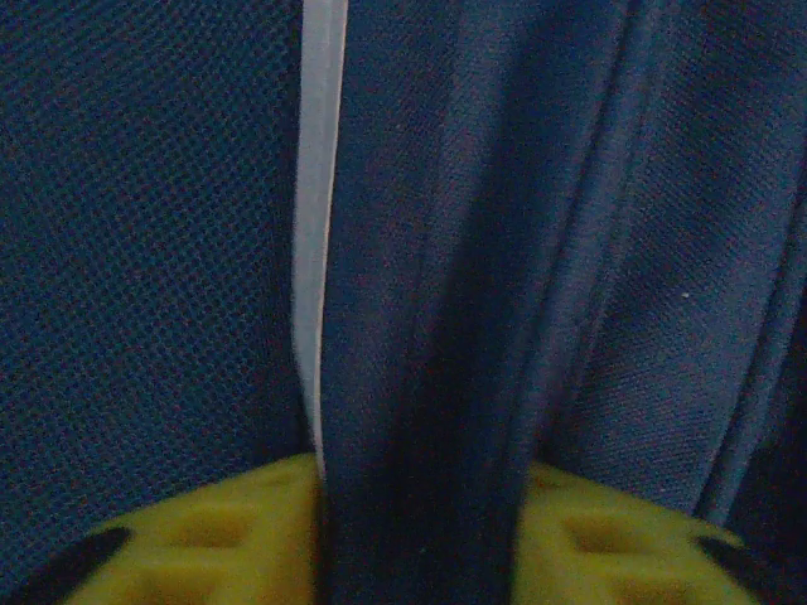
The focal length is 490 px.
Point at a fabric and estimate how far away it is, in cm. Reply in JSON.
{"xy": [568, 267], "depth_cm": 8.1}
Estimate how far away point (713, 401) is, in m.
0.09
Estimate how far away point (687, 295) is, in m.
0.09
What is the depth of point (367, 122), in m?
0.08
